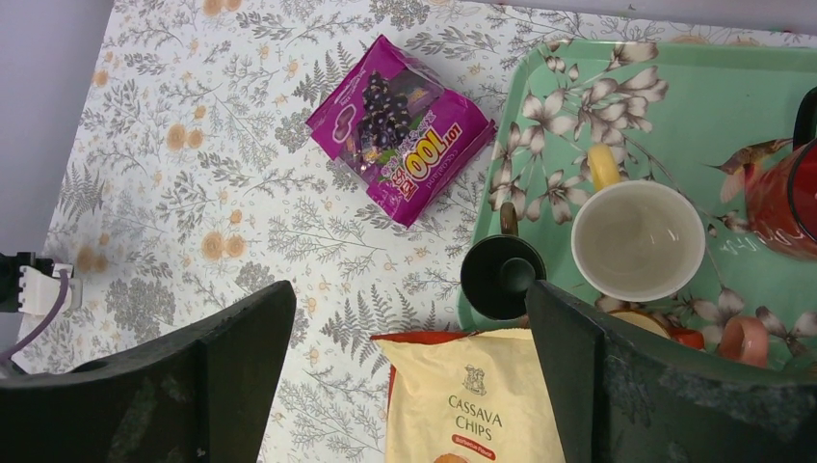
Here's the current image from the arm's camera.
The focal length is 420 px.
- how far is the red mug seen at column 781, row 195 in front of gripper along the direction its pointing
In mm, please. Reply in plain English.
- Projected onto the approach axis, the distance from the fingertips to the red mug seen at column 781, row 195 comes to 109 mm.
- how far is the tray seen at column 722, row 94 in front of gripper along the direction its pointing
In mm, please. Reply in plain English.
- Projected onto the approach axis, the distance from the fingertips to the tray seen at column 722, row 94 comes to 236 mm.
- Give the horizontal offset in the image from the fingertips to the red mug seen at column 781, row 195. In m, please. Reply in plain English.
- The left-right offset of the red mug seen at column 781, row 195 with respect to the end effector is 0.239 m to the right.
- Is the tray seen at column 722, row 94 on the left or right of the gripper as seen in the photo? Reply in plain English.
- For alignment with the tray seen at column 722, row 94, the direction of travel is right.
